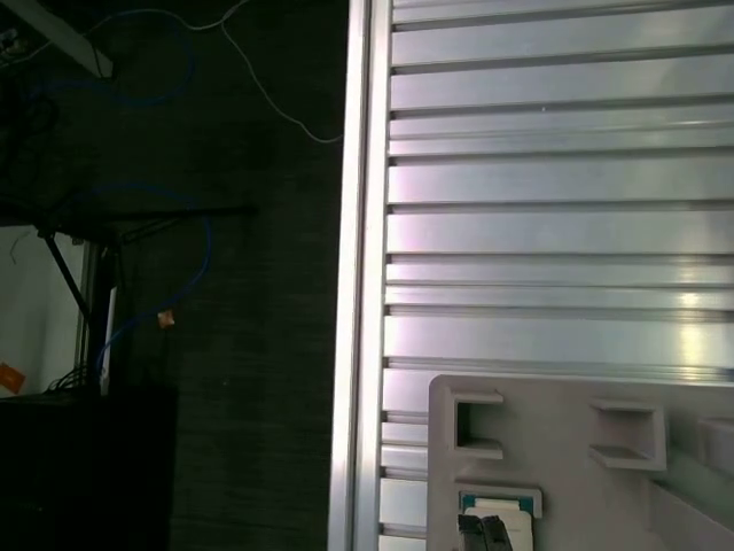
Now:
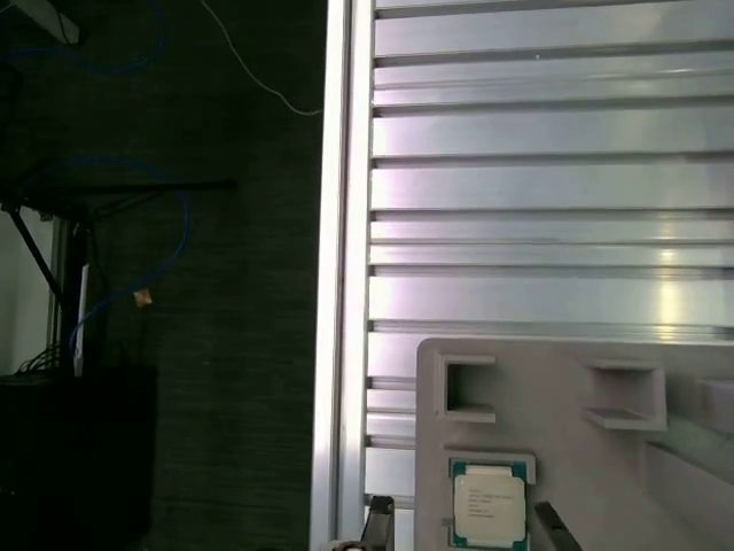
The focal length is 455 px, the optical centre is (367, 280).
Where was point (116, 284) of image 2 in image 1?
[141, 305]
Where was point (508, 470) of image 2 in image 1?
[516, 504]
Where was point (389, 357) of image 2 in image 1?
[403, 392]
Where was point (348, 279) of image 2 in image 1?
[364, 317]
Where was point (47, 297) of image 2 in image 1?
[76, 318]
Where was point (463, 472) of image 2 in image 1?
[473, 505]
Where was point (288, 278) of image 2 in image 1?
[306, 301]
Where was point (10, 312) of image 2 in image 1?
[42, 332]
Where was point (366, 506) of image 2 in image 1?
[381, 536]
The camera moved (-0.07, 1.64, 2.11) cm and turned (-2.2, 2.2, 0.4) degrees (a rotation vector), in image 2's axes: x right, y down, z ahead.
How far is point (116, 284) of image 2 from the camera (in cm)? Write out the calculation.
Same point in image 1: (141, 305)
Lens distortion: small
Without the rotation = (141, 305) rotated by (2.2, -2.2, -0.4) degrees = (119, 289)
Shift in y = 289 - 284 = 5 px, too small to triangulate
Depth ~ 121.5 cm
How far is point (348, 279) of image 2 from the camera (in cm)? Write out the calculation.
Same point in image 1: (364, 317)
Lens distortion: small
Without the rotation = (364, 317) rotated by (2.2, -2.2, -0.4) degrees = (347, 300)
Shift in y = 300 - 279 = 21 px
Pixels from centre = 300 - 280 = 20 px
Depth = (focal length * move down - pixels from centre * move ahead) / shift = (455 * 1.64 - 20 * 2.11) / 21 = (746.2 - 42.2) / 21 = 704 / 21 = 33.5 cm
